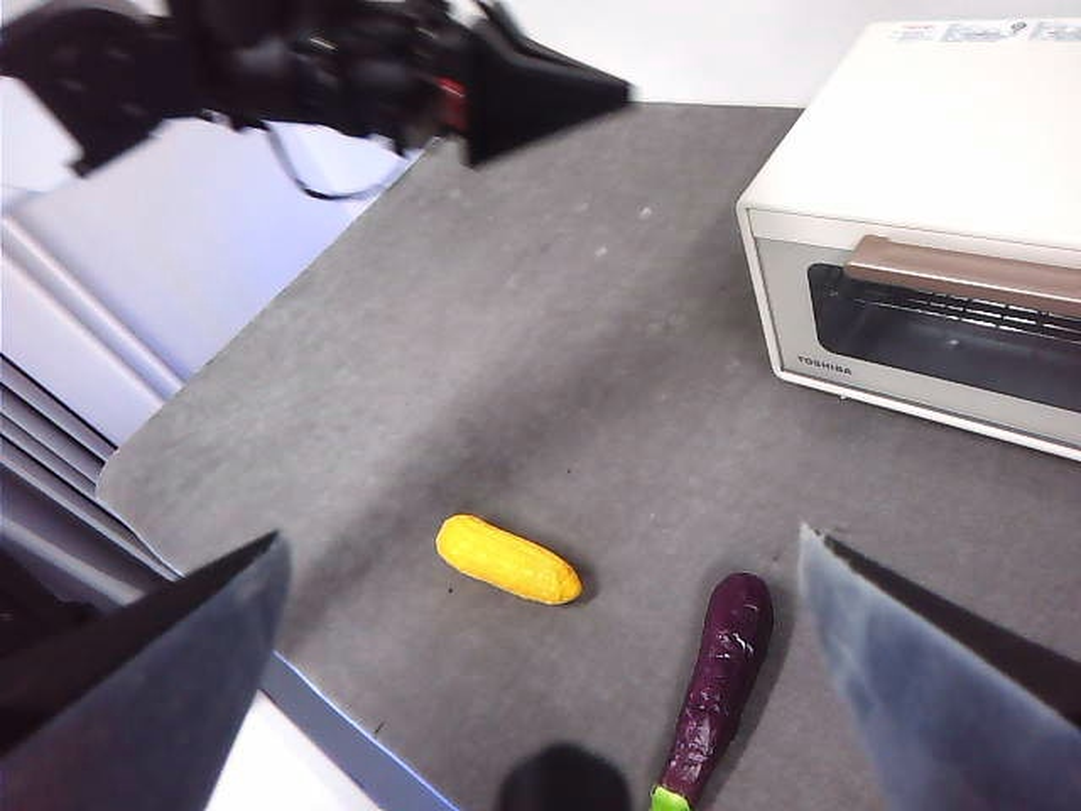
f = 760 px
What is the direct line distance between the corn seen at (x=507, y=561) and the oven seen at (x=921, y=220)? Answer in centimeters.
approx 35.6 cm
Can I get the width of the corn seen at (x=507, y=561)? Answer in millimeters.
That'd be about 41 mm.
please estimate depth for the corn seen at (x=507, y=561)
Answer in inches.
It's 22.5 in away.
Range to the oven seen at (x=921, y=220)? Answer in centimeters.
41.7 cm from the camera.
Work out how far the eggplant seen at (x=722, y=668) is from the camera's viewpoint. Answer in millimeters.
It's roughly 468 mm from the lens.
